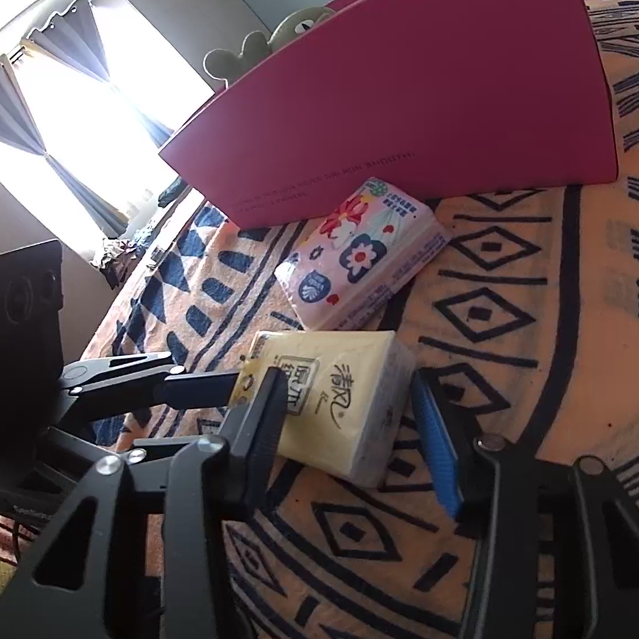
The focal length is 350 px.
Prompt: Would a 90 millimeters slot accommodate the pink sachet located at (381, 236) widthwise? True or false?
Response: true

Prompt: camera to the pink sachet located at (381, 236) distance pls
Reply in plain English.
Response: The pink sachet located at (381, 236) lies at roughly 143 millimeters from the camera.

